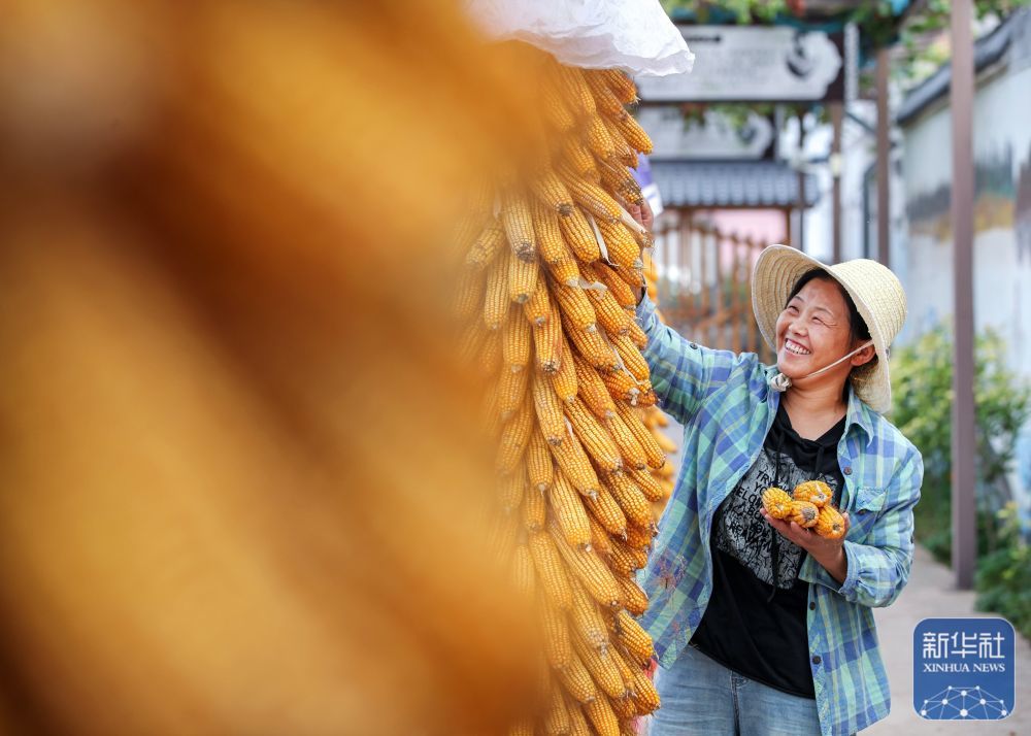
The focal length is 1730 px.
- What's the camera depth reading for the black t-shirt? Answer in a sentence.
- Relative to the camera, the black t-shirt sits at a depth of 3.47 meters.
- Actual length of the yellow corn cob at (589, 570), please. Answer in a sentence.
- Measured end to end, the yellow corn cob at (589, 570) is approximately 0.17 meters.
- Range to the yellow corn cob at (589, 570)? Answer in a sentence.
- In camera coordinates, the yellow corn cob at (589, 570) has a depth of 2.72 meters.
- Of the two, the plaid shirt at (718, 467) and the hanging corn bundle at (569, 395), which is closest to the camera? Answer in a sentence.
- In this photo, of the plaid shirt at (718, 467) and the hanging corn bundle at (569, 395), the one closer to the camera is the hanging corn bundle.
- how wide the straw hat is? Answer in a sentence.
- The width of the straw hat is 0.33 meters.
